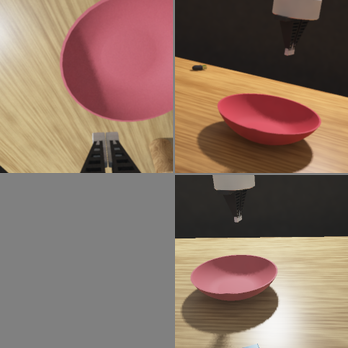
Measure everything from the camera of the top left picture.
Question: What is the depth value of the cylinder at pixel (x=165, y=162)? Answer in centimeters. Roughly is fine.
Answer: about 31 cm

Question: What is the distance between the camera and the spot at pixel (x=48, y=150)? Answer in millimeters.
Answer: about 390 mm

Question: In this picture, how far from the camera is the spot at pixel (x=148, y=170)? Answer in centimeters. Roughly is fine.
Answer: about 41 cm

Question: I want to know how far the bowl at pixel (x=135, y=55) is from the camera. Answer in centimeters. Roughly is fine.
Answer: about 25 cm

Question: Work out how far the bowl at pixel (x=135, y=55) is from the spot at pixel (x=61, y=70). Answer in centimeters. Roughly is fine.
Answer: about 10 cm

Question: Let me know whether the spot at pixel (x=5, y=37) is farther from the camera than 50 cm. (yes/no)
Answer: no

